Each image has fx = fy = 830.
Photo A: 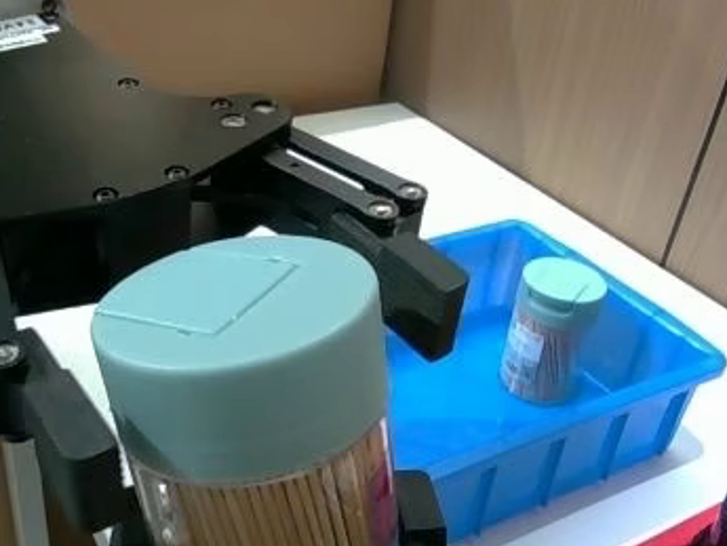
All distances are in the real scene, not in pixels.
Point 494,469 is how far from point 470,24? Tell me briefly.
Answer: Straight-line distance, point 470,24 to point 494,469: 0.532 m.
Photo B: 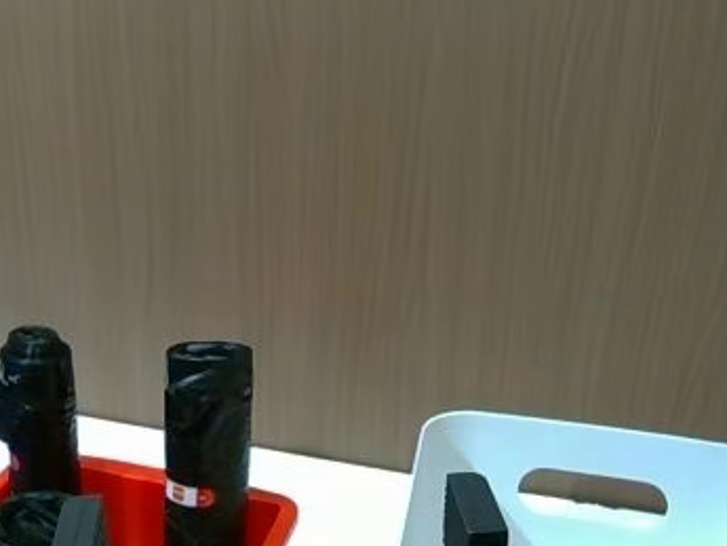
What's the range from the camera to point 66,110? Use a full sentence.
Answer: Seen from the camera, point 66,110 lies at a depth of 0.591 m.
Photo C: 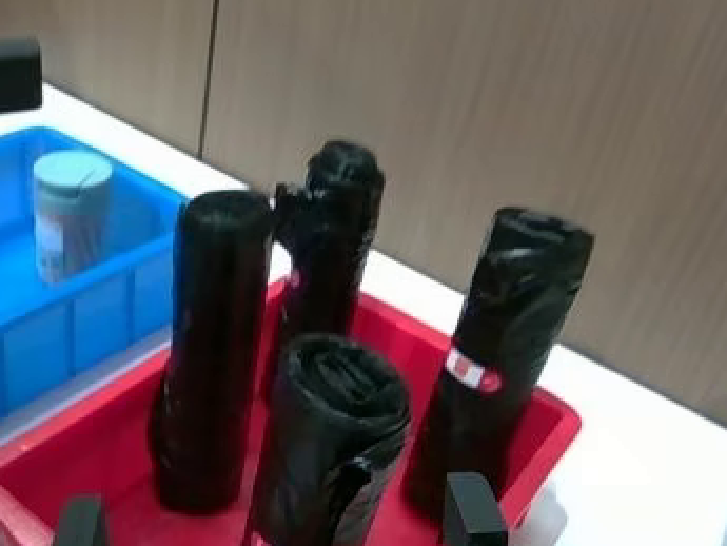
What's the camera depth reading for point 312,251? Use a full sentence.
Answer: The z-distance from the camera to point 312,251 is 0.419 m.
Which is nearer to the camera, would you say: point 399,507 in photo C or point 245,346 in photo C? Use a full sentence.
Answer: Measured from the camera, the closer of point 399,507 in photo C and point 245,346 in photo C is point 245,346 in photo C.
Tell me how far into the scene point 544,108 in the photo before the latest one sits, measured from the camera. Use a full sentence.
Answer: Point 544,108 in the photo before the latest one lies at roughly 0.529 m from the camera.
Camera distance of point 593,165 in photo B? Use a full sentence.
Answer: The distance between the lens and point 593,165 in photo B is 0.536 m.
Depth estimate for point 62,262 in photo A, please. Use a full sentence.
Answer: The image puts point 62,262 in photo A at a depth of 0.161 m.
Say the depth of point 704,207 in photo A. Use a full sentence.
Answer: The camera is separated from point 704,207 in photo A by 0.666 m.
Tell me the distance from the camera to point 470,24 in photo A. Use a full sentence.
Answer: The depth of point 470,24 in photo A is 0.823 m.
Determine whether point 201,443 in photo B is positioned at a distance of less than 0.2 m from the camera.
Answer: No
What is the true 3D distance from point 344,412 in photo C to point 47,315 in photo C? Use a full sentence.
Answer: The Euclidean distance from point 344,412 in photo C to point 47,315 in photo C measures 0.227 m.
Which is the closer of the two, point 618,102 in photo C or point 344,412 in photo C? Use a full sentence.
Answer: Looking at point 618,102 in photo C and point 344,412 in photo C, the camera sits closer to point 344,412 in photo C.
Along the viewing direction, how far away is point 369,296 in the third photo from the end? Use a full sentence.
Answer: Point 369,296 in the third photo from the end lies at roughly 0.132 m from the camera.
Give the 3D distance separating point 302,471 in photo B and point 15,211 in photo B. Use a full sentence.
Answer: The distance from point 302,471 in photo B to point 15,211 in photo B is 0.301 m.
